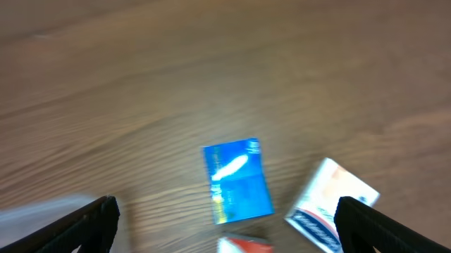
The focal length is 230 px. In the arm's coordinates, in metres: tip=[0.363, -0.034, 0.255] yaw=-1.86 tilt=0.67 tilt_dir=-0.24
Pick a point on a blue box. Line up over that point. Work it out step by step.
Blue box: pixel (238, 189)
Where the gripper would land: (229, 189)
Gap right in the picture ≈ 0.013 m
Gap up in the picture ≈ 0.000 m
Picture right, in the arm's axes = (cos(yaw), sin(yaw)) = (cos(-1.86), sin(-1.86)) = (-0.285, -0.958)
Picture up, in the arm's axes = (-sin(yaw), cos(yaw)) = (0.958, -0.285)
Move = gap right × picture right + gap up × picture up = 0.013 × (-0.285, -0.958) + 0.000 × (0.958, -0.285) = (-0.004, -0.012) m
Target = tip + move = (0.363, -0.034) + (-0.004, -0.012) = (0.359, -0.046) m
Distance to move = √((-0.004)² + (-0.012)²) = 0.013 m
Lined up before the move (within 0.02 m)? 0.013 < 0.02, so yes
